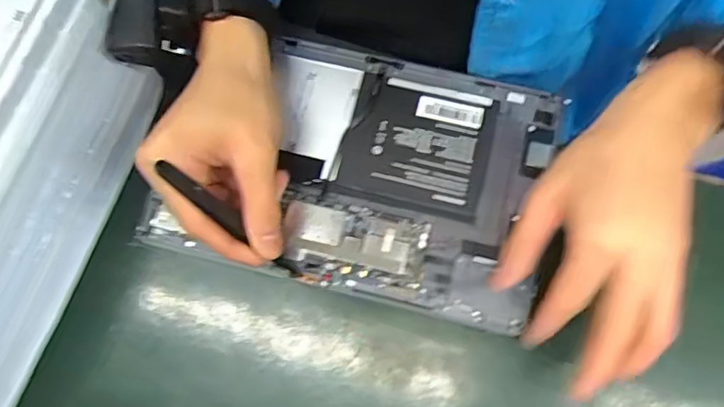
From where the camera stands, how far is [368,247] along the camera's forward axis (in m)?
0.366

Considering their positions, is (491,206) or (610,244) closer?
(610,244)

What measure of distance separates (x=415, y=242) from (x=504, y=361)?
101 mm

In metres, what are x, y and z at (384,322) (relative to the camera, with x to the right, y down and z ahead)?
(0.015, 0.082, 0.379)

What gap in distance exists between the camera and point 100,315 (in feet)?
1.268

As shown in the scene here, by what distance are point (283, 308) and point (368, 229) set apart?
82mm

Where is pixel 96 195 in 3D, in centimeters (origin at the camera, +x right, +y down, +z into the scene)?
(-18.5, -0.6, 38.7)

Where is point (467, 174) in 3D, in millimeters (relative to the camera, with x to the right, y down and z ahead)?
(71, -20, 375)

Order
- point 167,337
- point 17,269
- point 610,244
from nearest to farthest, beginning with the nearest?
point 610,244
point 17,269
point 167,337

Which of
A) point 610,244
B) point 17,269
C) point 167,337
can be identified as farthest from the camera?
point 167,337

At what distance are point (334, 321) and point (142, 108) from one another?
206mm

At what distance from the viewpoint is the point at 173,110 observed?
32.2 centimetres

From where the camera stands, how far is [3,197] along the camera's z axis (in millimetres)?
300

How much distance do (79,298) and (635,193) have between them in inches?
14.41

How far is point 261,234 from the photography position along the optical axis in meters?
0.320

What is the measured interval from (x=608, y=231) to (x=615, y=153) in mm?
46

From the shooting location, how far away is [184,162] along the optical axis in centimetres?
30.4

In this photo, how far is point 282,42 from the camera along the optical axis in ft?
1.308

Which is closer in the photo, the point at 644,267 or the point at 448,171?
the point at 644,267

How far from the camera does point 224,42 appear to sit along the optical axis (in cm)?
33.7

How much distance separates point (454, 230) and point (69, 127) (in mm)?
248

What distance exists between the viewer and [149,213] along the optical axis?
1.215ft
